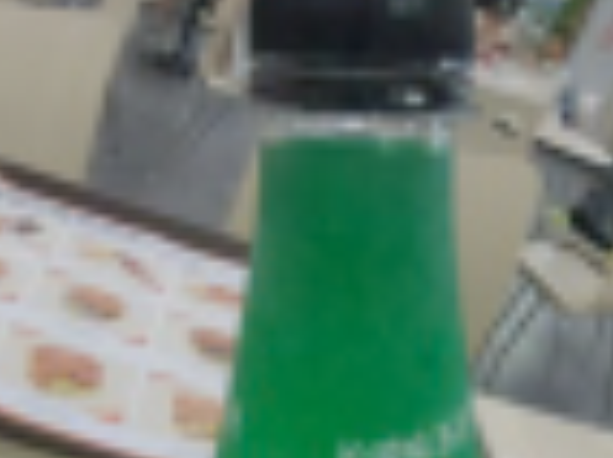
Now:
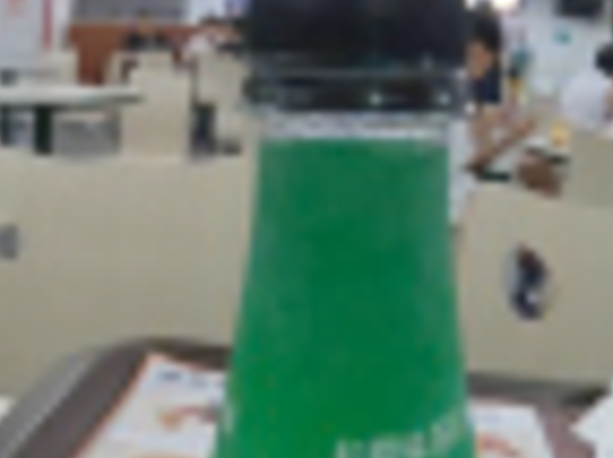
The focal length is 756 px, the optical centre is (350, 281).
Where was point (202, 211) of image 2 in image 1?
[59, 50]
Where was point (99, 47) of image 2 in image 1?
out of view
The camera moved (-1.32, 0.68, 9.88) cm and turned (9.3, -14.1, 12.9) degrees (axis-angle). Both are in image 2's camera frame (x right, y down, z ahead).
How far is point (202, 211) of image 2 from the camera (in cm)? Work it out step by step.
Same point in image 1: (59, 50)
Lens distortion: too large to triangulate
Depth ≈ 67.7 cm
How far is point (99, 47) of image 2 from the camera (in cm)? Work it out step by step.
Same point in image 1: out of view, so can't triangulate
Depth ≈ 624.5 cm
